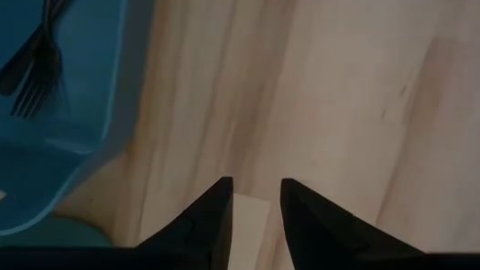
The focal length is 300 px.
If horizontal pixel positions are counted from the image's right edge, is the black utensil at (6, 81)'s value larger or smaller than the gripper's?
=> Larger.
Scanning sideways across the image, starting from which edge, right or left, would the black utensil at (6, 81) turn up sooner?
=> Left.
